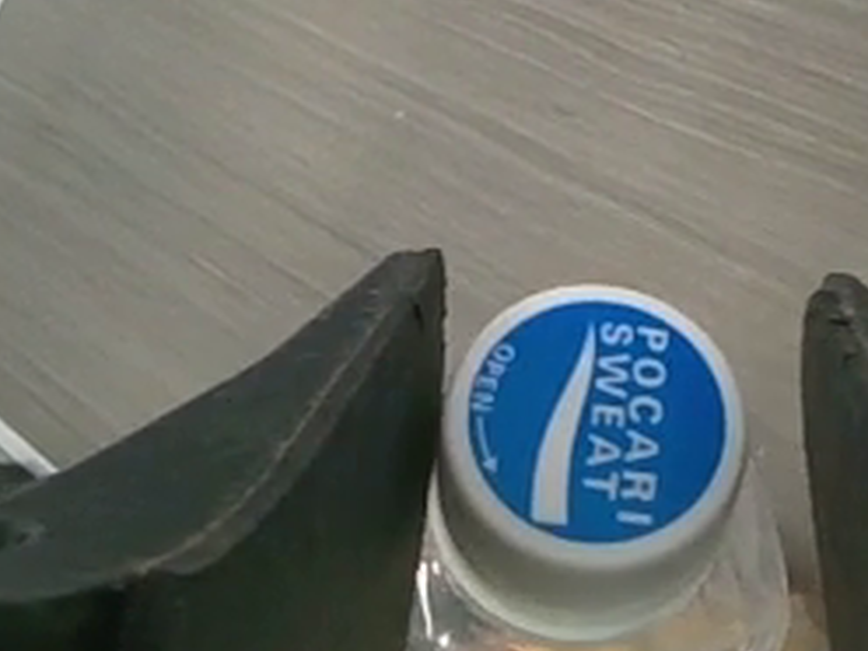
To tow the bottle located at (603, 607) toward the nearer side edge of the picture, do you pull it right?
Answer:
yes
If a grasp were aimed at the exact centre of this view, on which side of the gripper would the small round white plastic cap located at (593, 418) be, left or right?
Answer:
right
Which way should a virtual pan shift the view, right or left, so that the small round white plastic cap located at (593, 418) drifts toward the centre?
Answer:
right
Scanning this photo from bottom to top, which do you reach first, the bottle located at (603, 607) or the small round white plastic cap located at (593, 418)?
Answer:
the bottle
